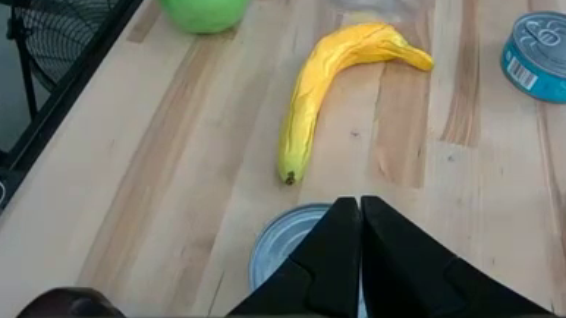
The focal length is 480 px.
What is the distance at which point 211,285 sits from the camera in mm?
301

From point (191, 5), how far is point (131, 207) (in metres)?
0.166

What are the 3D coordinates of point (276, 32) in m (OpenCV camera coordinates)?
(-0.005, -0.115, 0.432)

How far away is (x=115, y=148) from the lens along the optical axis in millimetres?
356

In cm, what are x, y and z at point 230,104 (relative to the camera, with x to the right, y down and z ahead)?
(-4.0, -4.3, 38.3)

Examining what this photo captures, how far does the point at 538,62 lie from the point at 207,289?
314mm

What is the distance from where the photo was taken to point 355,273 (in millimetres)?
70

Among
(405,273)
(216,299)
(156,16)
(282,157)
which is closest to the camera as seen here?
(405,273)

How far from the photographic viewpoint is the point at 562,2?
0.473 meters

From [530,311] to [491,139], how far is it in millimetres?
341

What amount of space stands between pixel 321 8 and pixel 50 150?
0.872 ft

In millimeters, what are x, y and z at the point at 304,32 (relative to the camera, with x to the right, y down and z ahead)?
(20, -115, 433)

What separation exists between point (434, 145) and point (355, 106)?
0.231 ft

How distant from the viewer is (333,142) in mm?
364

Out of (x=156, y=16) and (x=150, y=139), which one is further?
(x=156, y=16)

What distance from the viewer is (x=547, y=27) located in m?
0.400

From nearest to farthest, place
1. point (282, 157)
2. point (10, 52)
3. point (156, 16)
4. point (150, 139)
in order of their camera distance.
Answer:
point (282, 157) < point (150, 139) < point (156, 16) < point (10, 52)

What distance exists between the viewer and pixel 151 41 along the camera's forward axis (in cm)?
42.1

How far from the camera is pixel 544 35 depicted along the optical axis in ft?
1.294

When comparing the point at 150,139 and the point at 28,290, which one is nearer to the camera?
the point at 28,290

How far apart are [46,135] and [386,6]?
1.048 feet

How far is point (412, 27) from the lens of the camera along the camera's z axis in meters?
0.443

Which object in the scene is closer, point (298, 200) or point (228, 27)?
point (298, 200)
